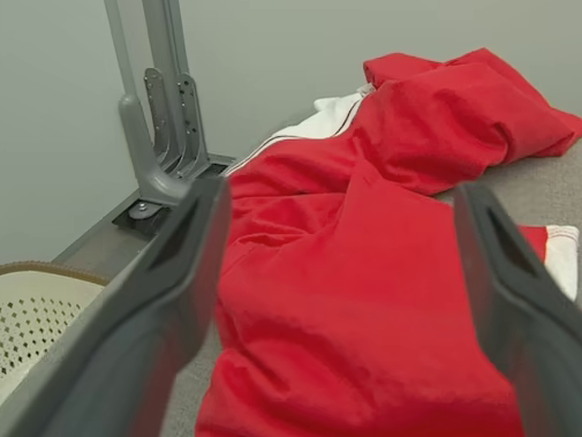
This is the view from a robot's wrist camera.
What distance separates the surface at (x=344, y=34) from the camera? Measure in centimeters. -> 72.7 cm
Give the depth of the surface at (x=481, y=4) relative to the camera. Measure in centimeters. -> 64.0 cm
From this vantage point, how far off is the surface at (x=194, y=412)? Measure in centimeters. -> 27.2 cm
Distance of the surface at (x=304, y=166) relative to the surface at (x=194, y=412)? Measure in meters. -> 0.174 m
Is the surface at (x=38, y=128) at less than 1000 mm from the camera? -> Yes
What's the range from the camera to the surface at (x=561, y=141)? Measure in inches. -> 16.0 in
